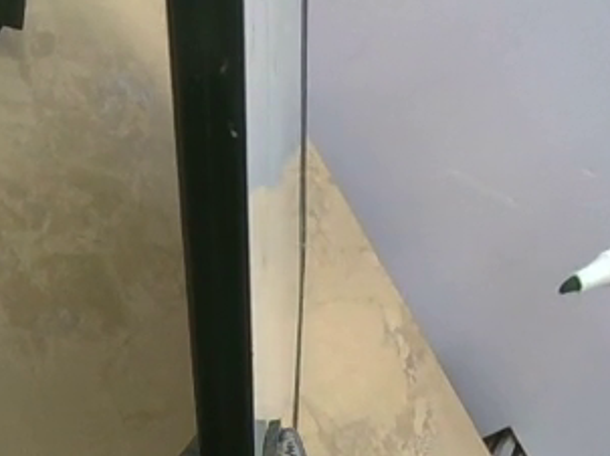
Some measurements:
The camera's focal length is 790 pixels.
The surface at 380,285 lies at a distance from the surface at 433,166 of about 11.4 centimeters.
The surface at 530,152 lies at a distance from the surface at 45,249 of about 42.1 centimeters.
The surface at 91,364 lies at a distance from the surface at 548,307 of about 43.6 centimeters.
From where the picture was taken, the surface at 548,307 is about 65.0 centimeters away.
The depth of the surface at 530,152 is 63.7 centimeters.
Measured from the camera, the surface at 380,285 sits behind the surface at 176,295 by 22.9 centimeters.
